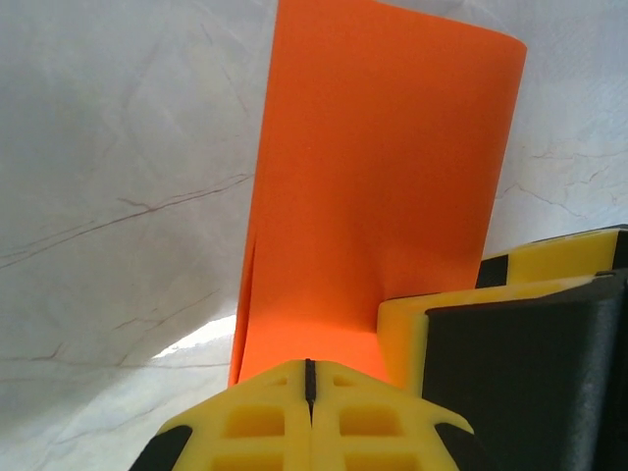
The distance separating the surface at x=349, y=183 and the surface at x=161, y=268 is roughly 62 millimetres.
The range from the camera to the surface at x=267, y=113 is 103 millimetres.
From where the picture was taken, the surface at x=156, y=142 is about 88 millimetres away.
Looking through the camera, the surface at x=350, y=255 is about 130 millimetres away.
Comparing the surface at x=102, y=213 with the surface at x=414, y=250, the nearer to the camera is the surface at x=102, y=213.
